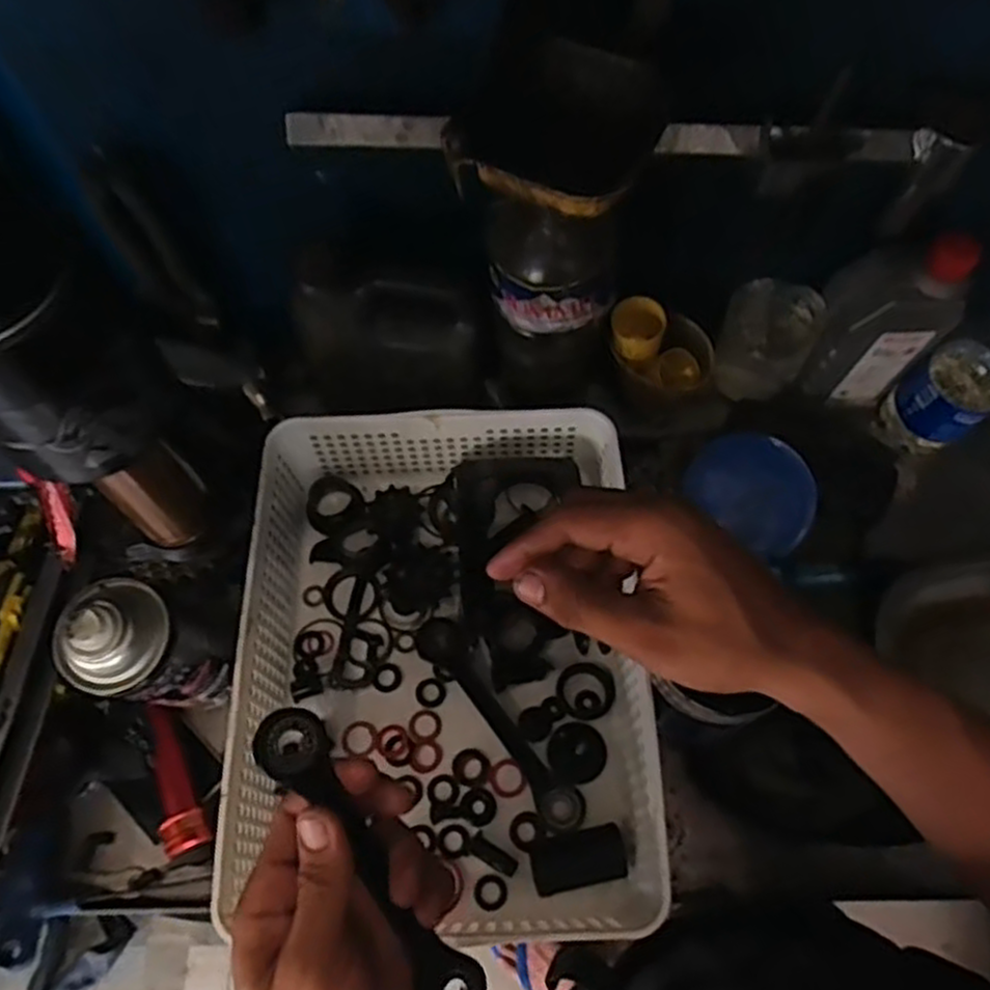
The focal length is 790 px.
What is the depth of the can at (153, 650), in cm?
46.7
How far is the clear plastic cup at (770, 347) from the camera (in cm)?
63.2
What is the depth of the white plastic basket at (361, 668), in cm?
52.7
